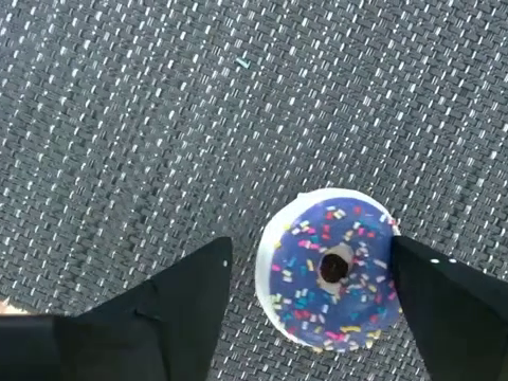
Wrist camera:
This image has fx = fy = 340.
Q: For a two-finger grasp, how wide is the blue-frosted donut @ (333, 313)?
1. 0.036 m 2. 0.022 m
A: 1
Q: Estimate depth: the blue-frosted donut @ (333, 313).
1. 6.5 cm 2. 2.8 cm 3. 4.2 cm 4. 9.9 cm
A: 4
